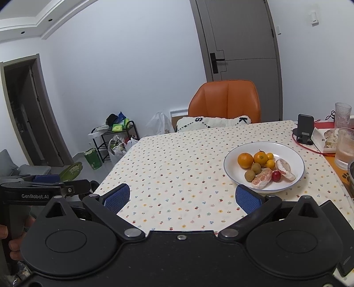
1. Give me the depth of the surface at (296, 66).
It's 114.2 centimeters away.
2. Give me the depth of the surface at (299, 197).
It's 28.3 centimeters away.
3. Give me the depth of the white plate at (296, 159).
It's 35.0 centimeters away.
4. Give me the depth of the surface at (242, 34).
It's 142.2 centimeters away.
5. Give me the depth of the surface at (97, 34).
It's 160.7 centimeters away.
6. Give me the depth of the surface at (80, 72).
It's 189.6 centimeters away.
